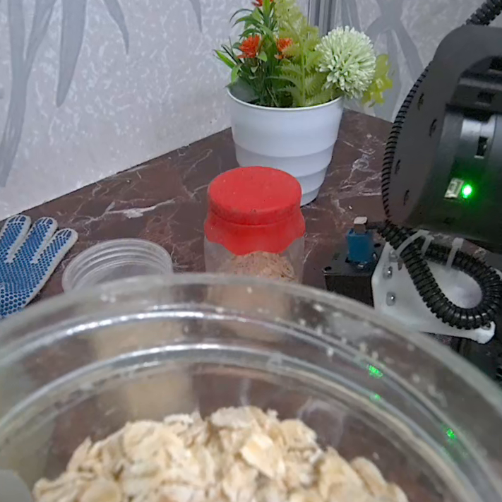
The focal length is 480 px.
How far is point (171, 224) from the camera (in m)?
0.55
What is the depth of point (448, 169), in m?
0.17
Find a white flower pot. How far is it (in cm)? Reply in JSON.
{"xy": [287, 138], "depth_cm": 49.2}
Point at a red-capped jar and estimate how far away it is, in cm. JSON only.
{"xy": [253, 223], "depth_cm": 31.0}
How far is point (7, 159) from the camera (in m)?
0.58
